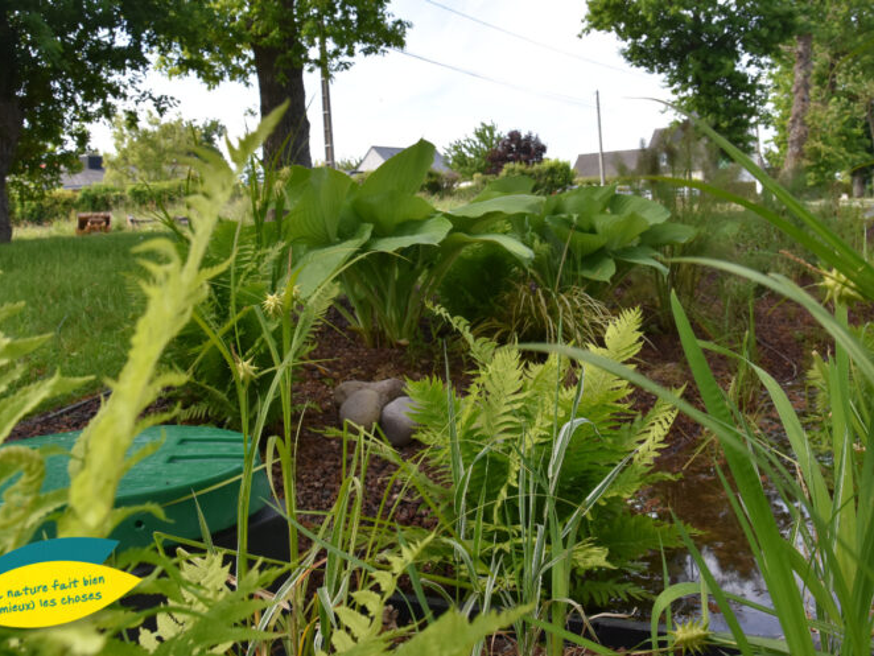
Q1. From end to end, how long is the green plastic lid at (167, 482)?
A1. 0.55 meters

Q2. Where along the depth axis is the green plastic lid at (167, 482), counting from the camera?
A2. 1.79 meters

